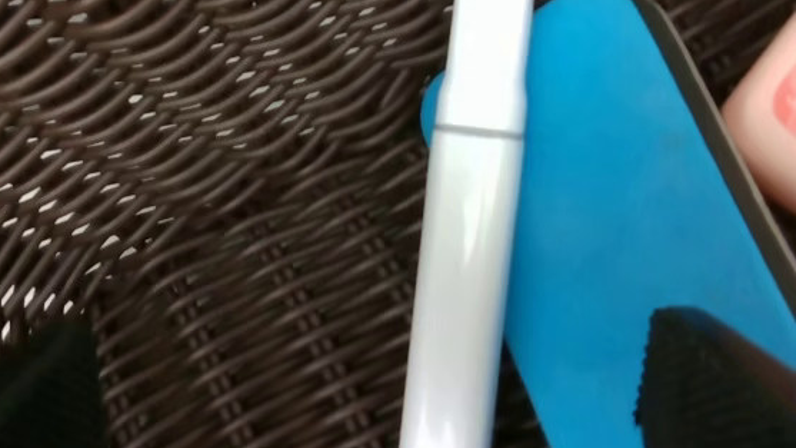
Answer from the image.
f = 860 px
the white marker along-axis offset from the jaw tips	2.8 cm
the blue flat block along-axis offset from the jaw tips	2.8 cm
the white marker horizontal side vs hand	right
hand-cam up/down offset from the gripper axis to the white marker	up by 0.5 cm
L/R of the blue flat block w.r.t. gripper	right
the blue flat block offset above or below gripper aim (wrist camera)	up by 0.5 cm
